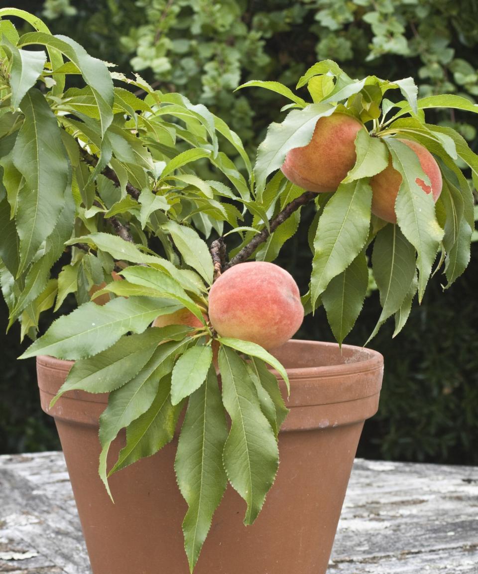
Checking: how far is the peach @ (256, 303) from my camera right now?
86.2 cm
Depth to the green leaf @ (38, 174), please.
83.4 cm
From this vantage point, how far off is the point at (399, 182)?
88.7 cm
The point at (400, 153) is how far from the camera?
88.0 cm
